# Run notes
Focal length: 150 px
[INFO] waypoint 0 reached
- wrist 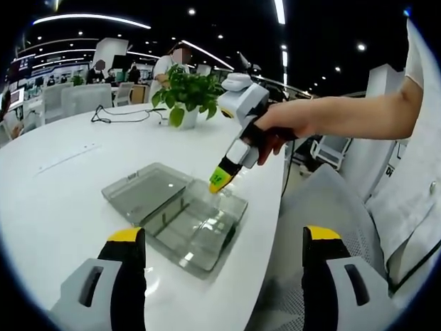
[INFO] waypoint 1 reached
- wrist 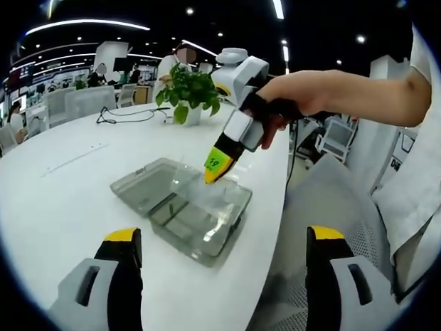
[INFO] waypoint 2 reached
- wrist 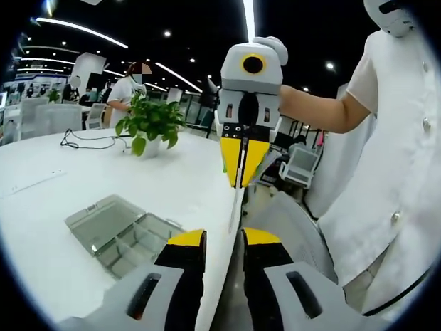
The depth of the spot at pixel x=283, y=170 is 8 feet.
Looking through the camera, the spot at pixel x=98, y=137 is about 2 feet away.
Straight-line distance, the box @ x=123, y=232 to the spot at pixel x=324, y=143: 10 feet.
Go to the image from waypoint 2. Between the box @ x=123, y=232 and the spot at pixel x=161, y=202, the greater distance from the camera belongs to the spot at pixel x=161, y=202.
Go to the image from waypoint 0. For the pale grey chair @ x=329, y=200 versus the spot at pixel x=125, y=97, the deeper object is the spot at pixel x=125, y=97.
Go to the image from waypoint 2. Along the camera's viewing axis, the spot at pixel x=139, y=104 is 2 feet out.
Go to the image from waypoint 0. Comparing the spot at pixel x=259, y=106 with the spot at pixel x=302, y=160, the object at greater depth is the spot at pixel x=302, y=160.
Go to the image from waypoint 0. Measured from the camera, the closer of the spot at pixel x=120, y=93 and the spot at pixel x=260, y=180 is the spot at pixel x=260, y=180.
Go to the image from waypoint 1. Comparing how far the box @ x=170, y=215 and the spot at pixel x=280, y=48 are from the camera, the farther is the spot at pixel x=280, y=48.
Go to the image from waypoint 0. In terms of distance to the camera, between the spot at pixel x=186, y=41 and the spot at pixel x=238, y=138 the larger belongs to the spot at pixel x=186, y=41.
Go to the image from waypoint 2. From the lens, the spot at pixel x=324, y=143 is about 8 feet away.
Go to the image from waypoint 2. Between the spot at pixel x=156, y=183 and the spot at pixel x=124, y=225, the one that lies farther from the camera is the spot at pixel x=156, y=183.
